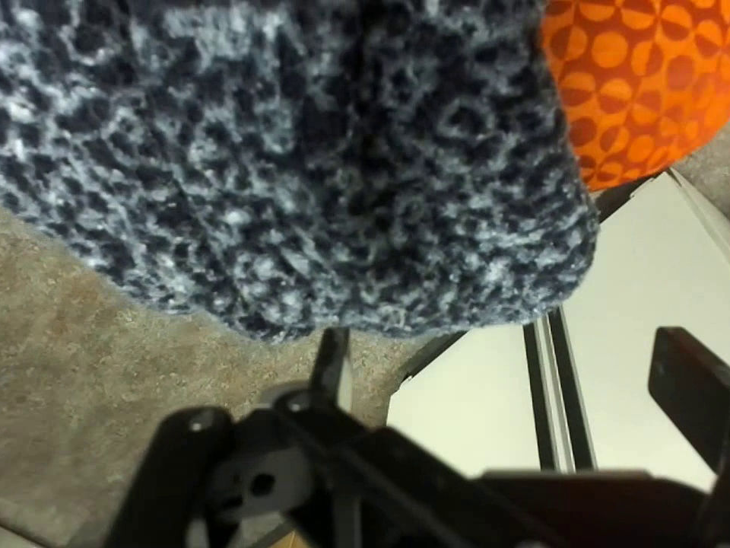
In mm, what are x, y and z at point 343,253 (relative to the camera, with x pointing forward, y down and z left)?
(174, -6, 7)

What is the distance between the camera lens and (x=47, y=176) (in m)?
0.192

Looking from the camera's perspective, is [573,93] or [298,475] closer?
[298,475]

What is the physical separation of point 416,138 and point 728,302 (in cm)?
77.5

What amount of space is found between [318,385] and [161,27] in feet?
0.350

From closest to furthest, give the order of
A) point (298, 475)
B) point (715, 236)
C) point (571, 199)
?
point (298, 475) < point (571, 199) < point (715, 236)

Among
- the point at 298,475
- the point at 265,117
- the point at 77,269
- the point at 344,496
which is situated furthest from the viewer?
the point at 77,269

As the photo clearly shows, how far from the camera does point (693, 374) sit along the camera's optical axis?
0.132 m

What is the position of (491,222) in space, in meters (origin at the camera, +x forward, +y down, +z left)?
(0.186, -0.017, -0.043)

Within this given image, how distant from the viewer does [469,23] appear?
0.148m

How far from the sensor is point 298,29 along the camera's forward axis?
145 millimetres

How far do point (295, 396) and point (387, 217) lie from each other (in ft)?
0.262

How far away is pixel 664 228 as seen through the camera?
956mm

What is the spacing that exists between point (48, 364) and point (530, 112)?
77.19 inches

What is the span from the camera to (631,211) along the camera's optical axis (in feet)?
3.461

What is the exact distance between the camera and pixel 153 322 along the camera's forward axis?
162.2 cm

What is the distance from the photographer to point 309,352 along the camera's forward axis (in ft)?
5.215

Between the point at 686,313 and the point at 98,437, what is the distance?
1878mm

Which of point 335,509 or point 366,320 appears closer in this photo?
point 335,509

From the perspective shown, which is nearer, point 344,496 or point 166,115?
point 344,496

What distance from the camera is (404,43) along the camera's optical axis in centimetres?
15.5

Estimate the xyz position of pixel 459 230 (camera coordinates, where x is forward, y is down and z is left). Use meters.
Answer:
(0.188, -0.015, -0.032)

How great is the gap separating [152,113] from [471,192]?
0.332 ft
